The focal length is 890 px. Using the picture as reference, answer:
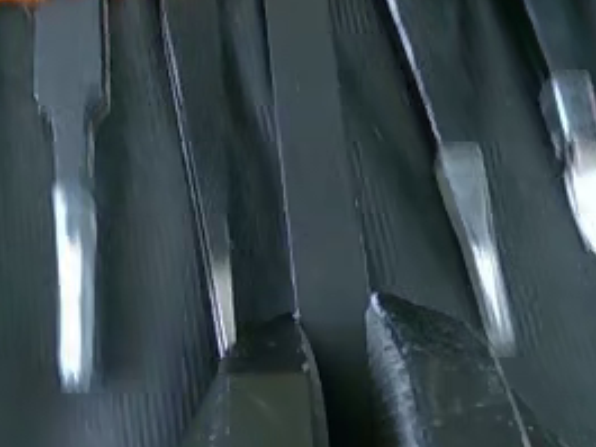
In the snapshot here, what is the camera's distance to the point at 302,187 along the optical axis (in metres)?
0.101

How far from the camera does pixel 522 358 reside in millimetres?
104

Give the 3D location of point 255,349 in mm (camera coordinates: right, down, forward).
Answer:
(-4, 12, 85)

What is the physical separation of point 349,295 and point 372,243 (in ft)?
0.038

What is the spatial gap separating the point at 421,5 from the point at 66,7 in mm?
46

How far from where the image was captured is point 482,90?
0.117 meters

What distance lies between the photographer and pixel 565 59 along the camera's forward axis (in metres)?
0.118

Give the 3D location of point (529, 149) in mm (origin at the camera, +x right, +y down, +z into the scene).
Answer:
(29, -9, 115)

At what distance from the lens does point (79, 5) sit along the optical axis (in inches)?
4.51

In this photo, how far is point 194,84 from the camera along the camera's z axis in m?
0.112

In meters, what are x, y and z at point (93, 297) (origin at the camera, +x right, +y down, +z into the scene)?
(-0.024, 0.009, 0.104)

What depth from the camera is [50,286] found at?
104 mm

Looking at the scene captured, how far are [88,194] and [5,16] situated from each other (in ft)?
0.092

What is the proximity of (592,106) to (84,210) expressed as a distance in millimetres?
66

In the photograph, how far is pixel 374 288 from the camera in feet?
0.336

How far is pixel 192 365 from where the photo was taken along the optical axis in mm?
102

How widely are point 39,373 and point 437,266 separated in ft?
0.160
